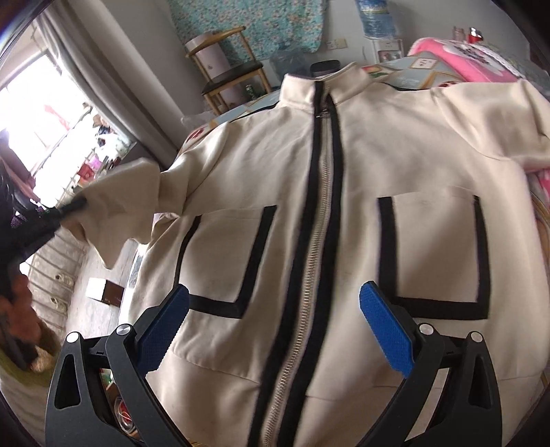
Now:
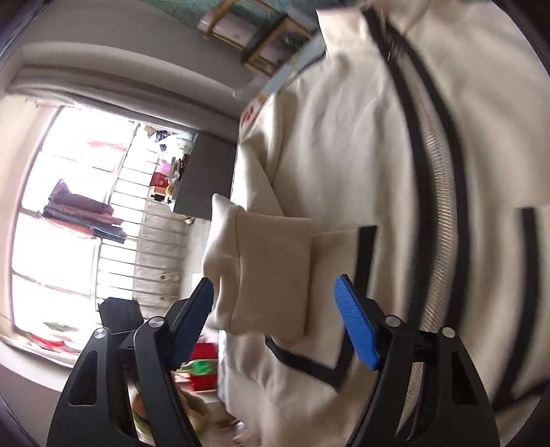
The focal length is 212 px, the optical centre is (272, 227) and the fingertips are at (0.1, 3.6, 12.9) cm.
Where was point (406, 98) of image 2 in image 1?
[317, 141]
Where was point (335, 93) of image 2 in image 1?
[271, 132]
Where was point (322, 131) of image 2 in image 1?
[253, 153]
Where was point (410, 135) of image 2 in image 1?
[312, 160]
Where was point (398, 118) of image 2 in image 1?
[307, 151]
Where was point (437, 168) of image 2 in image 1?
[324, 177]
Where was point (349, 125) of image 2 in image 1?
[273, 152]
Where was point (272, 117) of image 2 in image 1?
[218, 137]
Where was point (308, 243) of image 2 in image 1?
[225, 212]
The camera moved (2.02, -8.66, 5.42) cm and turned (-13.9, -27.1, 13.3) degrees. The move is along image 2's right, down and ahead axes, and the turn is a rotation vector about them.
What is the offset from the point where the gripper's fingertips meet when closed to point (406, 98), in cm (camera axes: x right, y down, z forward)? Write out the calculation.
Match in image 1: (317, 141)
Lens distortion: too large to triangulate
Depth by eye ≈ 11.9 cm
Right of the camera ≈ 10.7 cm
Down from the camera ≈ -10.2 cm
Offset = (right, down, depth) - fingertips = (10.7, -10.2, 11.9) - (0.1, 3.6, 12.9) = (10.6, -13.8, -1.0) cm
Would closing now pinch that exact spot? no
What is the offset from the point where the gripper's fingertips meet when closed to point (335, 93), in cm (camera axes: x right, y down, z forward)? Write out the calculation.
Match in image 1: (271, 132)
Lens distortion: too large to triangulate
Depth by eye ≈ 20.1 cm
Right of the camera ≈ 7.3 cm
Down from the camera ≈ -15.5 cm
Offset = (right, down, depth) - fingertips = (7.3, -15.5, 20.1) - (0.1, 3.6, 12.9) = (7.2, -19.1, 7.2) cm
Would closing now pinch that exact spot? no
